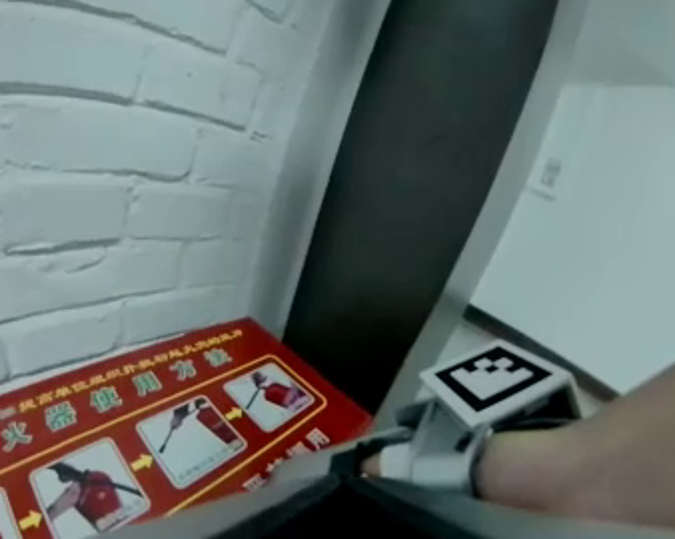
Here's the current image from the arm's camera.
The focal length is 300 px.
What's the depth to pixel 214,378? Measure in centimeters. Answer in a sentence.
Answer:
The range from the camera to pixel 214,378 is 23.1 cm.
What's the depth to pixel 88,506? Measure in centimeters. Answer in a sentence.
Answer:
The range from the camera to pixel 88,506 is 10.7 cm.
What's the depth to pixel 294,268? Measure in centimeters. Answer in a sentence.
Answer:
The range from the camera to pixel 294,268 is 43.7 cm.
